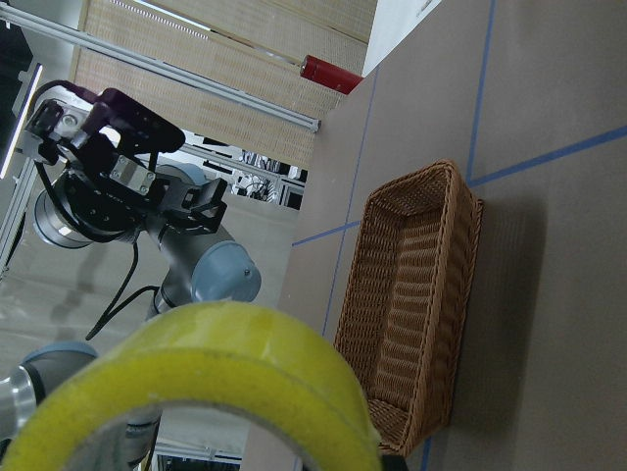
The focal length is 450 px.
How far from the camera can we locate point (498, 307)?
1.602 ft

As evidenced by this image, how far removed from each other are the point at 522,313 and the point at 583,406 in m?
0.106

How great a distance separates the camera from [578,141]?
44.5 centimetres

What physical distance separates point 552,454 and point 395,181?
0.387m

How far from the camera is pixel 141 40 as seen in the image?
1754 millimetres

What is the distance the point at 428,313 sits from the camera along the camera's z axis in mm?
484

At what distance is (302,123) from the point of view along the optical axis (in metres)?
1.423

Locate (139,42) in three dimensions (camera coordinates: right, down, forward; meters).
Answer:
(-0.676, -0.741, 1.752)

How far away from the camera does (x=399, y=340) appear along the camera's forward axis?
630 mm

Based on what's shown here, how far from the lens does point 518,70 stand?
56.4 cm

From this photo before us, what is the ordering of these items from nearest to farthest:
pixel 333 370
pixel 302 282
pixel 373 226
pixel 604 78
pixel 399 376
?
1. pixel 333 370
2. pixel 604 78
3. pixel 399 376
4. pixel 373 226
5. pixel 302 282

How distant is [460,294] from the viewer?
0.530m

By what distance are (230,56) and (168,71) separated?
0.590 metres

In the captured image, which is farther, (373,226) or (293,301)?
(293,301)

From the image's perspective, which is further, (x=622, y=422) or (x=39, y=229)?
(x=39, y=229)

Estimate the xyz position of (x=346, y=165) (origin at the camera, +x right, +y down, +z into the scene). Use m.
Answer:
(0.079, -0.165, 1.092)

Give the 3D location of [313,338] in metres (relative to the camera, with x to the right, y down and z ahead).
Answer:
(0.000, 0.032, 0.138)

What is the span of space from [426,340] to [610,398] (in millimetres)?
171

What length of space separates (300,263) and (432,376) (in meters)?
0.785

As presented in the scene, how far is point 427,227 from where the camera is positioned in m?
0.643

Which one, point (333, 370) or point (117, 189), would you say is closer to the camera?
point (333, 370)

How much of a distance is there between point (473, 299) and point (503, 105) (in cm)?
25.1

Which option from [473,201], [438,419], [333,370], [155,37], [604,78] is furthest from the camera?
[155,37]
